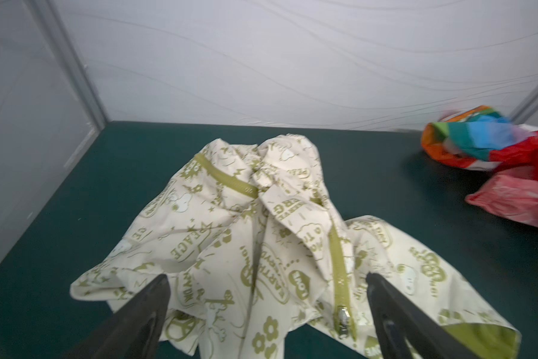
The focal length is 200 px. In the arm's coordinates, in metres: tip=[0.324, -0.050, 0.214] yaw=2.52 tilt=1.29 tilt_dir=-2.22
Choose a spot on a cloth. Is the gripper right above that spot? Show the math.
Cloth: at (263, 260)
Going straight down, the gripper lands at: (253, 342)
Gap right in the picture ~ 0.008 m
Gap up in the picture ~ 0.068 m
Picture right, in the arm's axes = (cos(yaw), sin(yaw)) = (cos(2.52), sin(2.52)) = (-0.813, 0.582)
Picture up, in the arm's axes = (-sin(yaw), cos(yaw)) = (-0.582, -0.813)
Move = gap right * picture right + gap up * picture up = 0.008 * (-0.813, 0.582) + 0.068 * (-0.582, -0.813) = (-0.046, -0.051) m
Target = tip + move = (0.324, -0.050) + (-0.046, -0.051) = (0.278, -0.101) m
Distance to move = sqrt((-0.046)**2 + (-0.051)**2) = 0.069 m
Lined up (within 0.02 m)? 0.069 >= 0.02, so no
